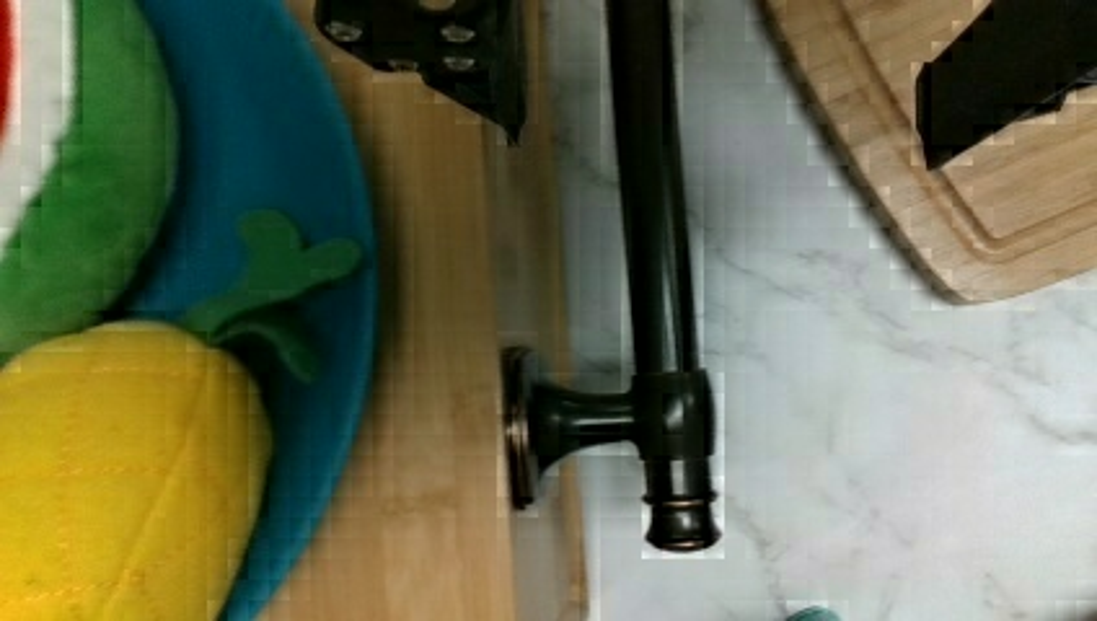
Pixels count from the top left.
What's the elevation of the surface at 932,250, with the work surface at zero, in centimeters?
1.9 centimeters
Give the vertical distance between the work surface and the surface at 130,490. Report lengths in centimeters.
20.0 centimeters
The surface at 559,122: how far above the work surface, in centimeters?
0.0 centimeters
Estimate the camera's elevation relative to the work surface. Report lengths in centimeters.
35.0 centimeters
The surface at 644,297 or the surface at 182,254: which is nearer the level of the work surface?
the surface at 644,297
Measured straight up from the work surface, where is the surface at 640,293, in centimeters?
9.2 centimeters
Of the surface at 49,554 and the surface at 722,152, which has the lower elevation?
the surface at 722,152
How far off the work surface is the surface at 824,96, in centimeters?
2.0 centimeters
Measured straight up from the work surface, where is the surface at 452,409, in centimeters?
13.4 centimeters
